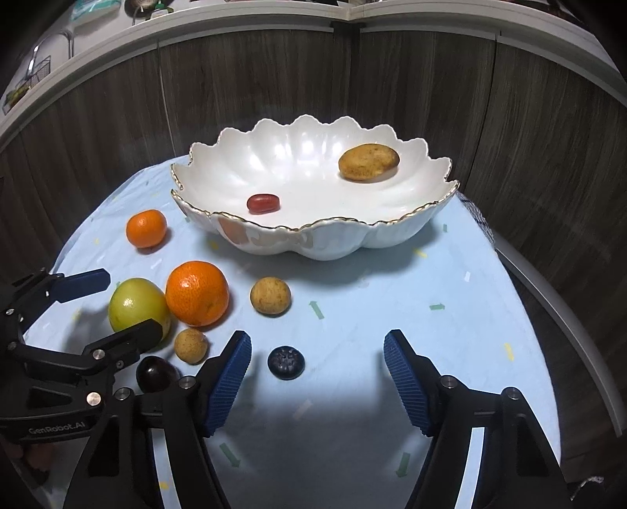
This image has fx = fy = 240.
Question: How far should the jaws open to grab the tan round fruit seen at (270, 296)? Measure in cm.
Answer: The tan round fruit seen at (270, 296): about 2.8 cm.

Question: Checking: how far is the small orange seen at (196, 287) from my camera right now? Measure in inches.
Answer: Roughly 5.3 in from the viewpoint.

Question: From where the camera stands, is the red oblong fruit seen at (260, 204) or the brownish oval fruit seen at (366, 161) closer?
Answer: The closer one is the red oblong fruit.

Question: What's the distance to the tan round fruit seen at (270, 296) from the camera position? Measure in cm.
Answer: It's 15.4 cm away.

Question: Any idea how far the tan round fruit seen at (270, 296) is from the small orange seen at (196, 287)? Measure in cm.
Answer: That's roughly 4.8 cm.

